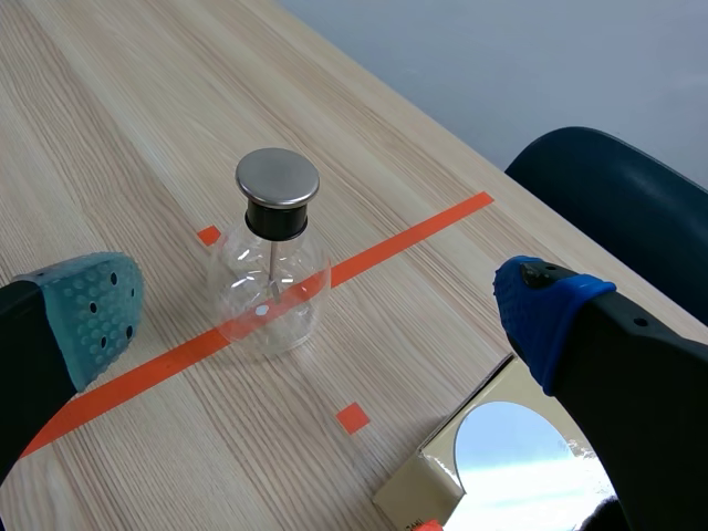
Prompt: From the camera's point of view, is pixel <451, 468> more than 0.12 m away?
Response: yes

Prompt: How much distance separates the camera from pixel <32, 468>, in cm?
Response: 26.5

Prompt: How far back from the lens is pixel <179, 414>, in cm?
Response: 30.2

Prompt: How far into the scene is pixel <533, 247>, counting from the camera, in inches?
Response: 19.3

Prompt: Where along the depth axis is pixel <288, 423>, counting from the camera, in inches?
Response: 12.4

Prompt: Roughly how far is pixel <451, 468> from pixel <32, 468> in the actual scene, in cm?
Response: 25.5

